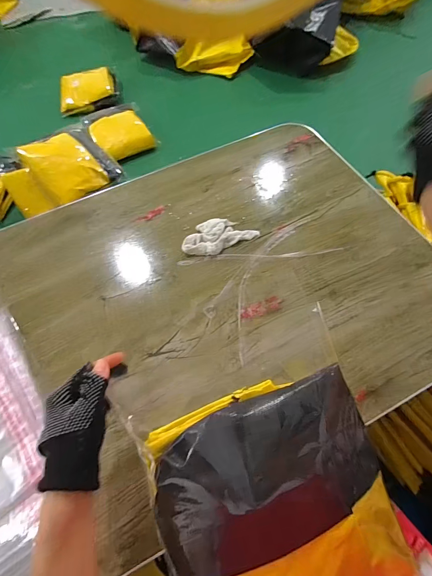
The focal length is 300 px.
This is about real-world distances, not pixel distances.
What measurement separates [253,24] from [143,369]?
6.472 ft

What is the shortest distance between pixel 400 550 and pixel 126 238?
59.7 centimetres

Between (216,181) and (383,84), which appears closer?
(216,181)

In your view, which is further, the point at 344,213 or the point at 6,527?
the point at 344,213

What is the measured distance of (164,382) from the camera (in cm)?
44.8

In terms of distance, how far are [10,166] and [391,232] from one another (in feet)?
4.499

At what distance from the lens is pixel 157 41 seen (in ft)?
5.222

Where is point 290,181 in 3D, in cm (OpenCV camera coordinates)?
(15.3, -21.8, 62.4)

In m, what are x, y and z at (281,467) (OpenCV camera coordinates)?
(0.066, 0.182, 0.308)

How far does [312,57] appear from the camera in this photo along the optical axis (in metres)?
1.563

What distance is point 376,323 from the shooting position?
0.486 metres

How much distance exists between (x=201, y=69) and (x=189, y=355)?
1.754 meters

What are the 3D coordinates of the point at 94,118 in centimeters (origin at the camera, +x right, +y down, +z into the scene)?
(-54.7, -76.2, 137.1)

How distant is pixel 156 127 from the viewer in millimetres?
1439

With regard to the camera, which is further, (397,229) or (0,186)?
(0,186)

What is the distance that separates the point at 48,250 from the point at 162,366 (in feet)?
1.052

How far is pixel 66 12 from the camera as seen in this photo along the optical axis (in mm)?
2003

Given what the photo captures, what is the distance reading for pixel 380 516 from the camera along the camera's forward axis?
340 millimetres

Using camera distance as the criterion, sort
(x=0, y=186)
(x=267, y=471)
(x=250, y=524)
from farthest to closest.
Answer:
(x=0, y=186) → (x=250, y=524) → (x=267, y=471)

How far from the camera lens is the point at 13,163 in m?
1.200

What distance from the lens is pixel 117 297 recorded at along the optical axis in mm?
517

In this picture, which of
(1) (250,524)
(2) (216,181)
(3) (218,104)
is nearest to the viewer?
(1) (250,524)

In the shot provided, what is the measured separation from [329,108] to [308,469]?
6.387ft
